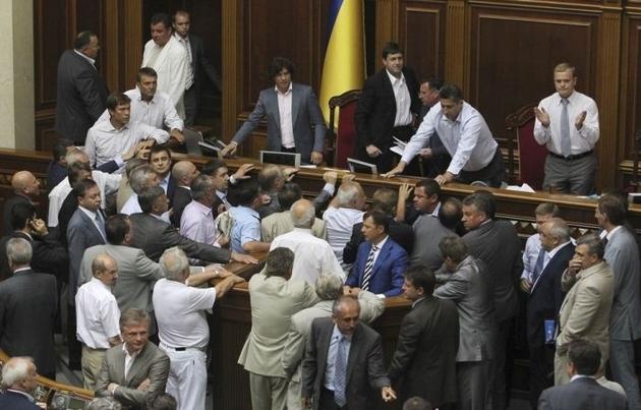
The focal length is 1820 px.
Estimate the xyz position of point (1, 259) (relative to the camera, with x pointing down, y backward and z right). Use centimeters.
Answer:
(34, -1130, -198)

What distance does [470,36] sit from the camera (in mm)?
14719

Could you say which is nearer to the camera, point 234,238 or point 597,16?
point 234,238

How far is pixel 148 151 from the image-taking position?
42.5 ft

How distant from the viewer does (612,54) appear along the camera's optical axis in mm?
14109

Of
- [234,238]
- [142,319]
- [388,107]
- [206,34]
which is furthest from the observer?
[206,34]

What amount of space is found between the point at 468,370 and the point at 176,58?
5218mm

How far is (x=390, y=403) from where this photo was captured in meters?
10.7

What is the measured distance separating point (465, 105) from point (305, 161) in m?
1.75

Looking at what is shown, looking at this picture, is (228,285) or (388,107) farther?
(388,107)

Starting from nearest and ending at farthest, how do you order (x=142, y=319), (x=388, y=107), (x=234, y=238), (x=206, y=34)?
(x=142, y=319) → (x=234, y=238) → (x=388, y=107) → (x=206, y=34)

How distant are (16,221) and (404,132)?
378 centimetres

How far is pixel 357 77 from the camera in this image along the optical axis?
1508cm

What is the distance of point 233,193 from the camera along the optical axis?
473 inches

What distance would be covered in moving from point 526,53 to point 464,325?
4199mm

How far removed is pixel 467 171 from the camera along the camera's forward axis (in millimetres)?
13039

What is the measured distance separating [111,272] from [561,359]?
2697 mm

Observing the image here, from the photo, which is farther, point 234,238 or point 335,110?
point 335,110

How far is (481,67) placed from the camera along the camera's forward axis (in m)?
14.7

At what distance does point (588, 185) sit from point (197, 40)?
13.4 feet

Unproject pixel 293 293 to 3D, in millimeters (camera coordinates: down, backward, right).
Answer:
(510, -10477, -155)

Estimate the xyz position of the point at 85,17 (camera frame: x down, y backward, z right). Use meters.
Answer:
(-1.66, -16.08, -2.08)

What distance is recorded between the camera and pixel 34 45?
15.6 metres
